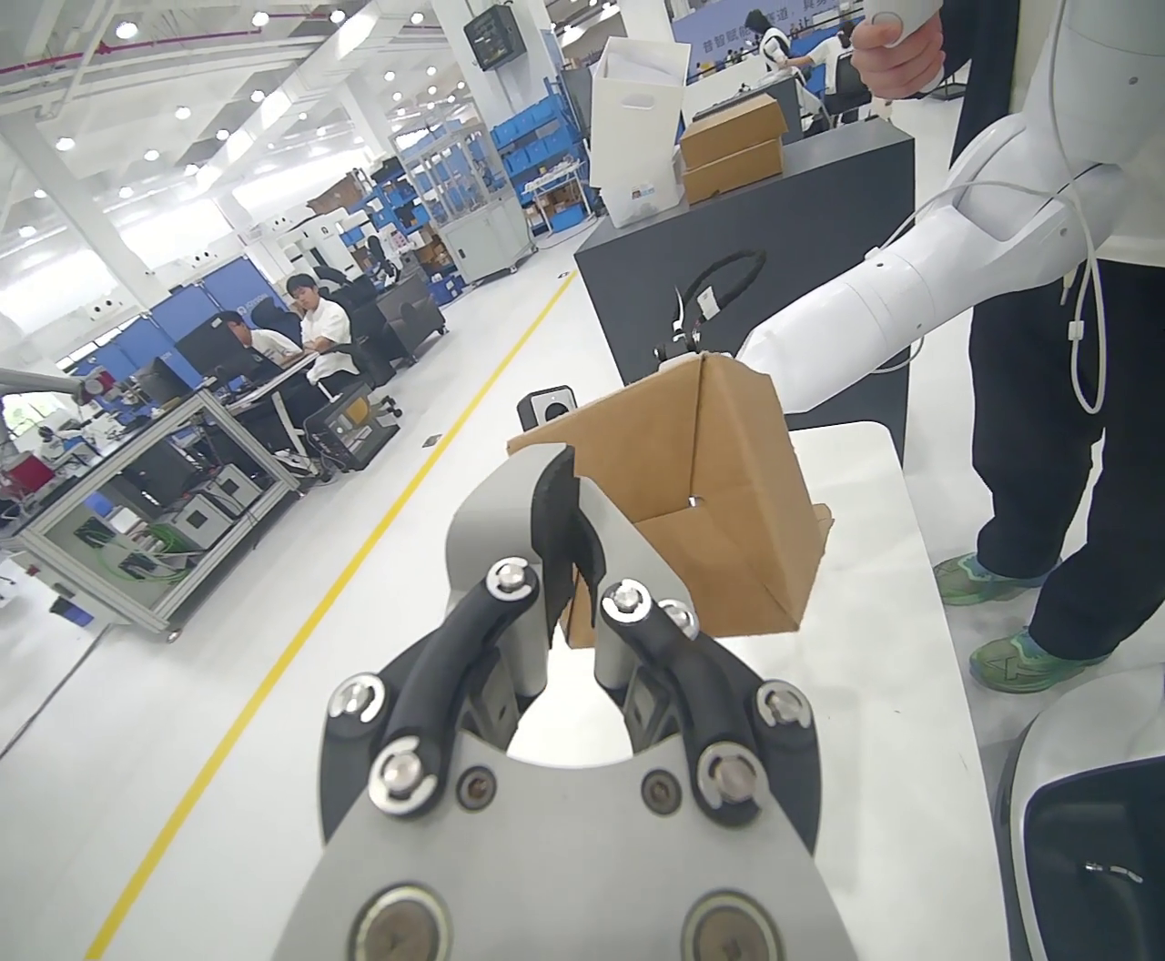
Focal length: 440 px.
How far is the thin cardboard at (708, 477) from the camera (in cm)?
13.5
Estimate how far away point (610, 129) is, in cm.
95.7
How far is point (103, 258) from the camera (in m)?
4.05
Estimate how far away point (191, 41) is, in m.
3.70
